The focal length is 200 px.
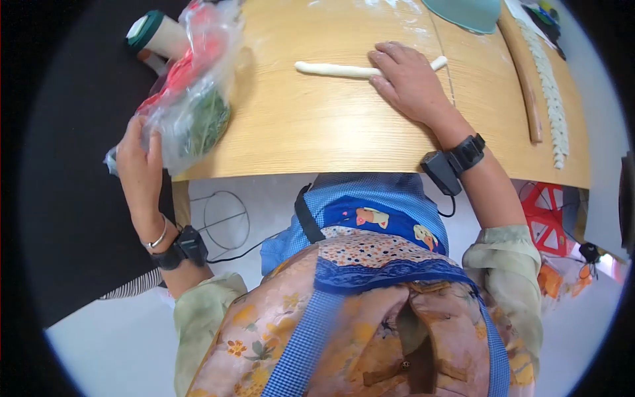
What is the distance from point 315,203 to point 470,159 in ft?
0.955

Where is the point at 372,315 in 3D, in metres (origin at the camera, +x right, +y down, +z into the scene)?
(0.037, 0.090, 0.143)

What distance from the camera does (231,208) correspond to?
1083mm

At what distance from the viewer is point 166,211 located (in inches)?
12.48

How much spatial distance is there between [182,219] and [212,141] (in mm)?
490

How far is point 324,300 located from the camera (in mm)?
178

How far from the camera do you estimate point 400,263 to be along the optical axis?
0.687ft

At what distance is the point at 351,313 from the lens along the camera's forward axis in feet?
0.497

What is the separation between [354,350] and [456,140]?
26.2 centimetres

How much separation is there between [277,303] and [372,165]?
22.4 cm

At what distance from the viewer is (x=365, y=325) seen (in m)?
0.136

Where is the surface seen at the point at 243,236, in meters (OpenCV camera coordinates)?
(-0.463, 0.189, 1.069)

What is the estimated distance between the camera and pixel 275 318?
0.529ft

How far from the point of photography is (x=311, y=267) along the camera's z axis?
0.683 feet

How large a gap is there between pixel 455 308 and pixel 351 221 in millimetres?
246

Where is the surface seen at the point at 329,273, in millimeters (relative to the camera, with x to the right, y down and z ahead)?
(4, 74, 206)

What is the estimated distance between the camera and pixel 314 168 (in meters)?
0.307

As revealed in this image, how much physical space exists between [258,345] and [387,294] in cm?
12.4
